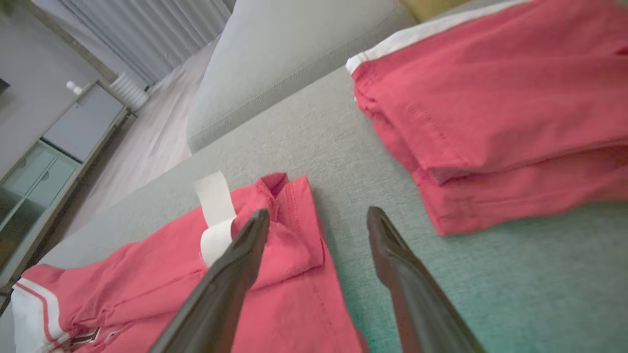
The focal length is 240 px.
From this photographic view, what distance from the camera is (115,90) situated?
252.3cm

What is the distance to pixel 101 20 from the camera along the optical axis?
2.744m

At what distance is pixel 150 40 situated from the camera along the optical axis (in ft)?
9.794

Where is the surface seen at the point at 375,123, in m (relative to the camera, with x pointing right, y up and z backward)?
(0.042, 0.050, -0.167)

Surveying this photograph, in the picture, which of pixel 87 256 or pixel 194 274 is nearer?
pixel 194 274

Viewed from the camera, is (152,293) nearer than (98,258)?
Yes

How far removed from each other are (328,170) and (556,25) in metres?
0.162

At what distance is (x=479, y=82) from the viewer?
12.7cm

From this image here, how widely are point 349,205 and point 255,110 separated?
395 mm

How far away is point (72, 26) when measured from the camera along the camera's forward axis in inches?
102.99

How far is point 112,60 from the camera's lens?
9.692 feet

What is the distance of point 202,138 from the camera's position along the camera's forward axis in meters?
0.527

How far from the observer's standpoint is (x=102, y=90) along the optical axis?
233.7cm

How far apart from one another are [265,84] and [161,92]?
9.976 feet

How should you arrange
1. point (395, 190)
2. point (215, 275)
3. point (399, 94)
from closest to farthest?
point (215, 275), point (399, 94), point (395, 190)

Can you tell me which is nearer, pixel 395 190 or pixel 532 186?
pixel 532 186

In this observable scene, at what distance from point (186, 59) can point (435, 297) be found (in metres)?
4.032

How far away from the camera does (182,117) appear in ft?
5.893

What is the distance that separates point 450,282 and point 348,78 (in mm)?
242

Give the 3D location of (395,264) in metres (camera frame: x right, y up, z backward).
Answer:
(0.025, -0.022, -0.076)

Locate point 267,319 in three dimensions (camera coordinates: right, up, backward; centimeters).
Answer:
(-2.6, -6.8, -13.3)

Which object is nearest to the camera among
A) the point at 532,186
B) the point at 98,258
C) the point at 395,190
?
the point at 532,186

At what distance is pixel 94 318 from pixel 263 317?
0.587ft
